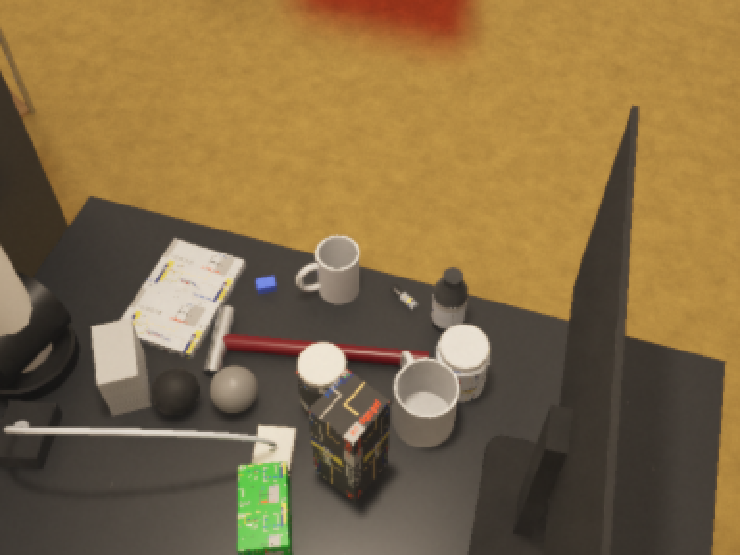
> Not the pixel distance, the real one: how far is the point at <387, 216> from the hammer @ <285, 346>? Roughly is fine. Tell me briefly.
Straight-line distance, the point at <387, 216> to the hammer @ <285, 346>: 4 ft.
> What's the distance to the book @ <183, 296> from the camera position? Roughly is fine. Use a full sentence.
In this image, the depth of the book @ <183, 296> is roughly 5 ft.
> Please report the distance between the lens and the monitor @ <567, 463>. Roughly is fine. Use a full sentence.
The monitor @ <567, 463> is at a depth of 3 ft.
